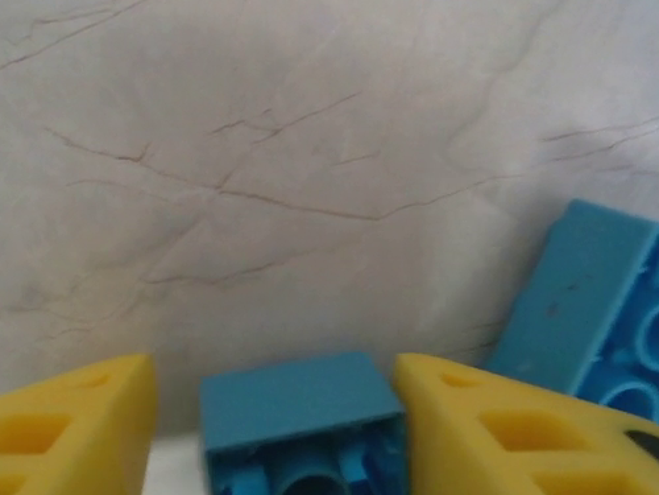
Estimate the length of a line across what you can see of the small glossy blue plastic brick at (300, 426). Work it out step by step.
Actual size ≈ 3.1 cm
Opposite edges: (202, 426), (403, 426)
Size in pixels = 403 - 202 = 201 px
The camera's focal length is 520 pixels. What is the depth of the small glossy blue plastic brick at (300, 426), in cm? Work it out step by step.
Distance = focal length × actual size / size in pixels = 520 × 3.1 / 201 = 8.0 cm
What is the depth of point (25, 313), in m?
0.09
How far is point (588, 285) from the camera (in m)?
0.09
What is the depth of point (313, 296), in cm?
9.9
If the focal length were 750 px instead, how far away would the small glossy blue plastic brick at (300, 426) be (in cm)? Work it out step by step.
Distance = focal length × actual size / size in pixels = 750 × 3.1 / 201 = 11.6 cm
